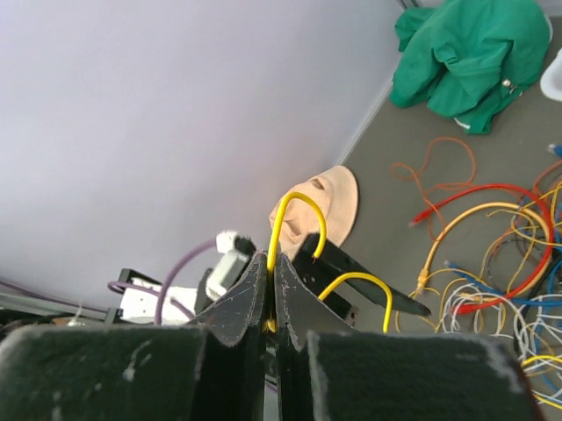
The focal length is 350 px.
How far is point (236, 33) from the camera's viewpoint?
27.17 inches

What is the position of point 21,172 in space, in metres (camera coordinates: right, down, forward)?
(-0.472, -0.075, 0.618)

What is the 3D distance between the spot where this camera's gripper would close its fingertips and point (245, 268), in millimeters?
162

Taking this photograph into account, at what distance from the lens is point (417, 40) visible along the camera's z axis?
2.161 ft

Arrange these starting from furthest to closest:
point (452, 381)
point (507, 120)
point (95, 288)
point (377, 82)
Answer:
point (377, 82) > point (95, 288) > point (507, 120) > point (452, 381)

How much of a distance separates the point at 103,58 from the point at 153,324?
0.469m

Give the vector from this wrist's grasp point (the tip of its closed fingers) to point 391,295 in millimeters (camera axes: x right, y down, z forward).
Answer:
(101, 52, 154)

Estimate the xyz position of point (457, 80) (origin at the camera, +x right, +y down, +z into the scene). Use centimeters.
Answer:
(31.4, -23.7, 60.5)

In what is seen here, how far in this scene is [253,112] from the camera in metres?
0.772

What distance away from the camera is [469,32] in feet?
1.883

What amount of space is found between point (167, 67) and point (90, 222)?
13.81 inches

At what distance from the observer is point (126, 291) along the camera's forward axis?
1.758ft

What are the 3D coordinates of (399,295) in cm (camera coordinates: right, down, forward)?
(10.3, 7.2, 30.0)

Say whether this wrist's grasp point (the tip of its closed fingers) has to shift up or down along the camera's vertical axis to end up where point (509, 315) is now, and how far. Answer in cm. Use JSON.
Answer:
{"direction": "down", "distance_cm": 12.4}

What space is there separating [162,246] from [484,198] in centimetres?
66.6

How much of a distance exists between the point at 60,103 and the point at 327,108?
569 millimetres

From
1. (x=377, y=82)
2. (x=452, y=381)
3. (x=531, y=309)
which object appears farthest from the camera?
(x=377, y=82)

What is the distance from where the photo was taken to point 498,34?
543 mm

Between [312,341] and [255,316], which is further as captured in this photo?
[255,316]

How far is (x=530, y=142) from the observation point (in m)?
0.556

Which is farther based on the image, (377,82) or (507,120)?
(377,82)

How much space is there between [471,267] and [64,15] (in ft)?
2.560

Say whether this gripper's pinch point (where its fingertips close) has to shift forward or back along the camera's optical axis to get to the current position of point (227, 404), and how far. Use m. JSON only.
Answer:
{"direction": "back", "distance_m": 0.105}

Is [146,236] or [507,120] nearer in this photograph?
[507,120]

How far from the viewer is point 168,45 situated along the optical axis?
0.642 metres

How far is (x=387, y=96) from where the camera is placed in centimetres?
84.5

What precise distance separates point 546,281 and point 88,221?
31.57 inches
